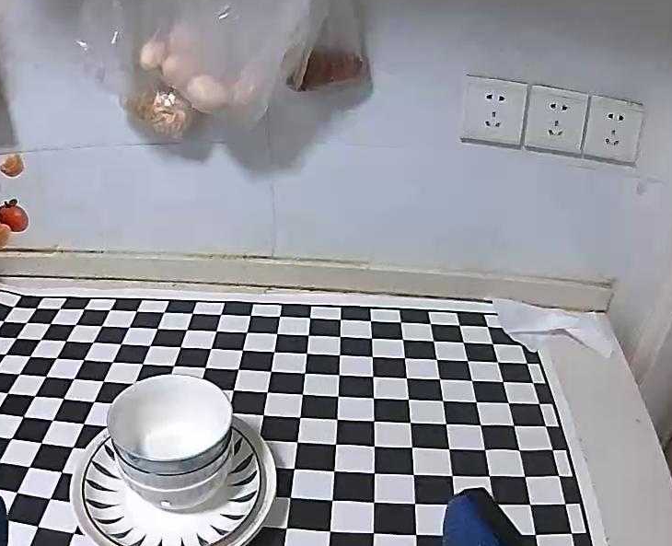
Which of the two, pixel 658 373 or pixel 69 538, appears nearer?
pixel 69 538

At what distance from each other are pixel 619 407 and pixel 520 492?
0.21 meters

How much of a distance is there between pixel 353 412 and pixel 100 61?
512 millimetres

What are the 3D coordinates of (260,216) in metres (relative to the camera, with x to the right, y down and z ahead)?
(-0.109, -0.082, 0.819)

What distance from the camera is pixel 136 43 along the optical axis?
2.039ft

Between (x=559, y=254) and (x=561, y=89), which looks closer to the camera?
(x=561, y=89)

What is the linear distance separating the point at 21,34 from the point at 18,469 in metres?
0.59

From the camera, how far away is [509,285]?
33.20 inches

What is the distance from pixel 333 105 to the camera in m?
0.72

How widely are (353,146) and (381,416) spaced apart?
13.82 inches

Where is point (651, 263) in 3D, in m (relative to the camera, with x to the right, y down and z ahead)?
(0.506, -0.027, 0.804)

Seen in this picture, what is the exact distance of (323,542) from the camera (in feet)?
1.65

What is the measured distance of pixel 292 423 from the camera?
2.085 feet

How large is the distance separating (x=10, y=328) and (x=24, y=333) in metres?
0.03

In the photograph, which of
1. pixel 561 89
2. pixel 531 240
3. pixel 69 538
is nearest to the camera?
pixel 69 538

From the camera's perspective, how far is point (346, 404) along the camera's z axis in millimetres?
667

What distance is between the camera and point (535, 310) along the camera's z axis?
0.81 m

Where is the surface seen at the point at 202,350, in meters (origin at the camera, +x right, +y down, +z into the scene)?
(-0.178, 0.103, 0.738)

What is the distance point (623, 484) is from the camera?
568 mm

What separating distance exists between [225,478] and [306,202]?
427 mm

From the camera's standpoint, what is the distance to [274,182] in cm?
78.7

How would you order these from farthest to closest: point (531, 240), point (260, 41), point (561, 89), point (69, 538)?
point (531, 240) > point (561, 89) > point (260, 41) > point (69, 538)

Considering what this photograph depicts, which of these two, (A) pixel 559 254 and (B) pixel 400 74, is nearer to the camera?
(B) pixel 400 74
